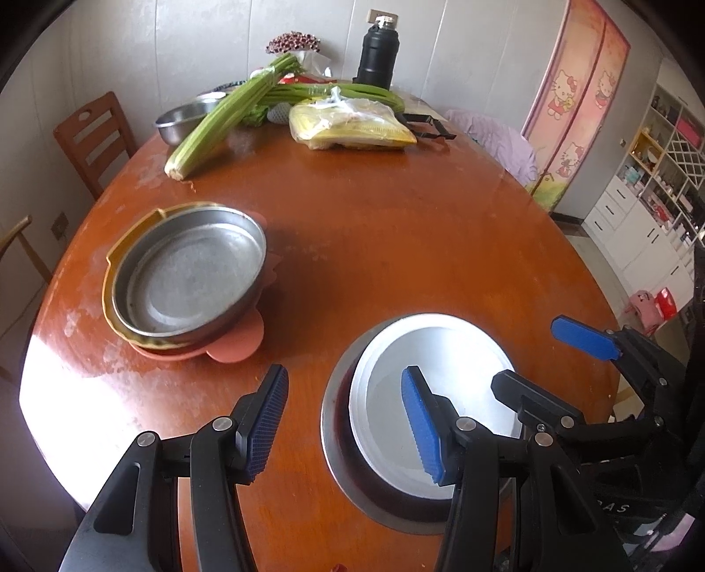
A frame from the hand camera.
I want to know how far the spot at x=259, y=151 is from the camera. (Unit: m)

0.390 meters

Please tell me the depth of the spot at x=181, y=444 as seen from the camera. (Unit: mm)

68 millimeters

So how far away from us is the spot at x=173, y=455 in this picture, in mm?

63 millimeters

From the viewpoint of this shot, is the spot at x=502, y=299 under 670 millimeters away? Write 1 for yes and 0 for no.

1

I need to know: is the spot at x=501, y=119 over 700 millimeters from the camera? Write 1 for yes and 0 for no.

1

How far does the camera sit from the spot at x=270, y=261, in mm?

220 millimeters

